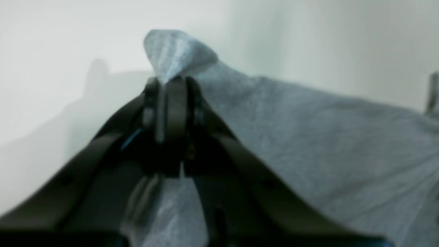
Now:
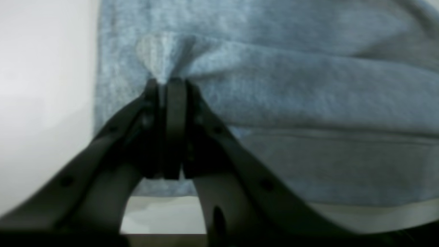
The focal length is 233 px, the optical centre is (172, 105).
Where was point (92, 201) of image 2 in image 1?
on the gripper
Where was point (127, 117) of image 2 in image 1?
on the gripper
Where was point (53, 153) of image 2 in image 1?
out of view
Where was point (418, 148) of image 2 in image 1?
out of view
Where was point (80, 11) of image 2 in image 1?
out of view
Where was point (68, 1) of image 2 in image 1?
out of view
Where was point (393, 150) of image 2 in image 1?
out of view
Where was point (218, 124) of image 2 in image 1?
on the gripper
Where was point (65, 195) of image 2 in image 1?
on the gripper
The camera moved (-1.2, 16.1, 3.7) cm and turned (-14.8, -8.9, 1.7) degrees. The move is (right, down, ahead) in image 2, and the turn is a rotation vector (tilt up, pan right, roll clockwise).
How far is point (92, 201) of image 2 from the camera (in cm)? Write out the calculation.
Same point in image 1: it moves with the camera, so can't triangulate
Depth by eye ~ 6.2 cm
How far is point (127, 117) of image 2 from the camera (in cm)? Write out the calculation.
Same point in image 1: it moves with the camera, so can't triangulate
Depth by eye ~ 9.3 cm
